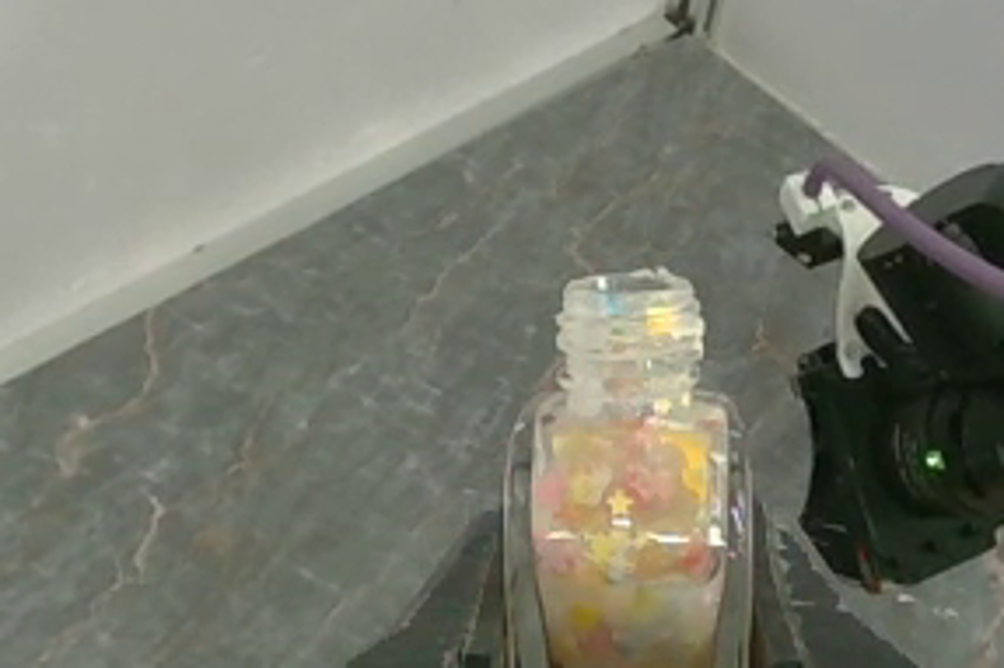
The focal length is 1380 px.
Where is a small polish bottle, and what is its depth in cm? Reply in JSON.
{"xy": [624, 477], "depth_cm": 11.1}
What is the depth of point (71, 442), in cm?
66.3
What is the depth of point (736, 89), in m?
0.918
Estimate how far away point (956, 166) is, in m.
0.901
